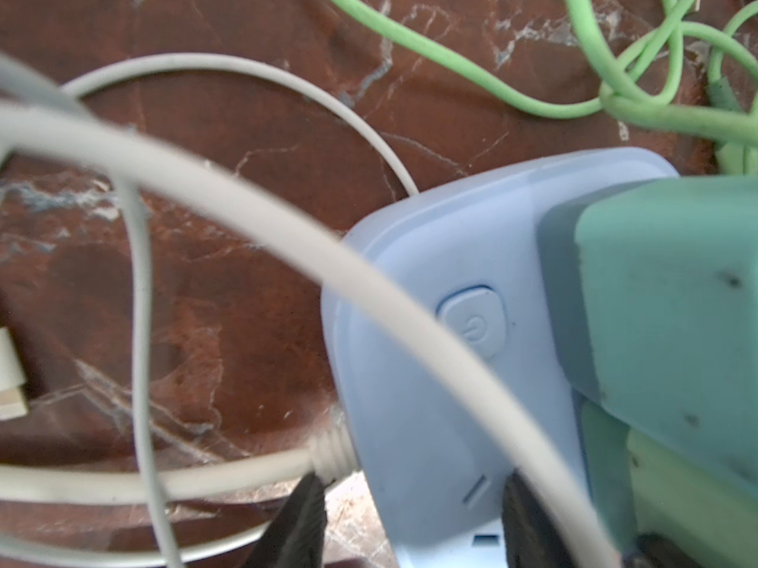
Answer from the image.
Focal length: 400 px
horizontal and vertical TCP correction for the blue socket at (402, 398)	2 millimetres left; 27 millimetres up
